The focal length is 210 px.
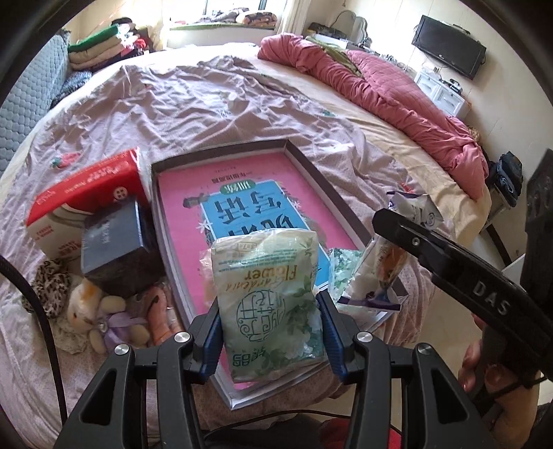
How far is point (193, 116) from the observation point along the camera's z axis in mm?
382

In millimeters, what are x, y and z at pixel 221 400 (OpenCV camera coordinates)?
(-49, 147, 152)

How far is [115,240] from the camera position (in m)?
0.155

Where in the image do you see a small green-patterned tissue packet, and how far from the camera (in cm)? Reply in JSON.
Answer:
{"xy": [342, 273], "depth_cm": 21.3}

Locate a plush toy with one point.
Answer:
(93, 311)

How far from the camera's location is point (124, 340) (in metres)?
0.140

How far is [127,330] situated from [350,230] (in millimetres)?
282

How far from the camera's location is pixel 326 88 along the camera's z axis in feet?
2.280

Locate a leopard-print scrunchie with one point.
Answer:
(48, 290)

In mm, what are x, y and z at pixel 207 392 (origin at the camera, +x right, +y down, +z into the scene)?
(-61, 138, 151)

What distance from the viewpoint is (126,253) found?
151 mm

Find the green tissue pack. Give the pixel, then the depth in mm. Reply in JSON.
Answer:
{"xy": [273, 304], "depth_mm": 94}

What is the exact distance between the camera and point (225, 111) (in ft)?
1.401

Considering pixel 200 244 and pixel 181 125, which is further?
pixel 181 125

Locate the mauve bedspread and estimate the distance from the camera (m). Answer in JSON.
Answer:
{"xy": [214, 104], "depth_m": 0.431}

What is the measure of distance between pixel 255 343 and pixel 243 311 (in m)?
0.016

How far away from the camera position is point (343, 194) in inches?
12.40

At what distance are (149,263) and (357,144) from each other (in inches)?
17.46

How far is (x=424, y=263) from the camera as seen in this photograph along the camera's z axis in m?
0.094

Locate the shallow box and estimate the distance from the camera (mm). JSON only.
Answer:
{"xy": [311, 166], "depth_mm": 301}

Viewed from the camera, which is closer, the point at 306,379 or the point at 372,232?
the point at 306,379

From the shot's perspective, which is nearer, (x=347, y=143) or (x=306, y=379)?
(x=306, y=379)

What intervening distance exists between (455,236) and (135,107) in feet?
2.594
